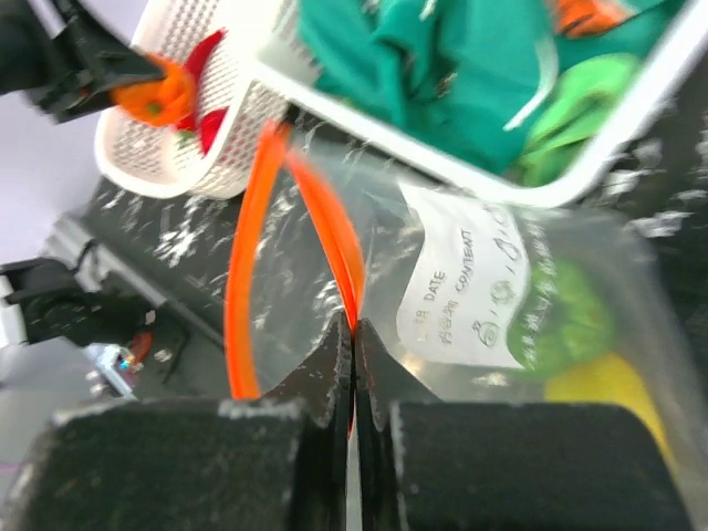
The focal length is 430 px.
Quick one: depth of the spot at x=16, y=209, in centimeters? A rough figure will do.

About 67 cm.

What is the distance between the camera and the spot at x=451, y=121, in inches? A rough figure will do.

Roughly 13 in from the viewpoint.

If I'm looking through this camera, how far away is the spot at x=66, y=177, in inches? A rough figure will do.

It's 28 in away.

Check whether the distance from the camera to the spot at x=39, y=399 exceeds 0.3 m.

yes

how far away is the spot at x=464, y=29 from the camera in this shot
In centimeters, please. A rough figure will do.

About 29 cm.

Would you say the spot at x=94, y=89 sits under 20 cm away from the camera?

no

